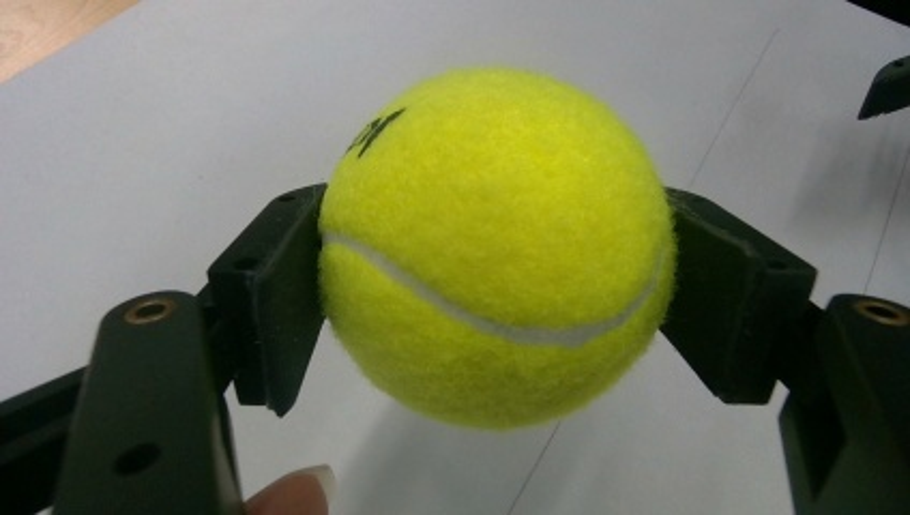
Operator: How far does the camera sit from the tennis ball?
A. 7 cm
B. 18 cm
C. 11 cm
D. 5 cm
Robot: A
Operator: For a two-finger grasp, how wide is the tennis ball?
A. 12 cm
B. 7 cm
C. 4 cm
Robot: B
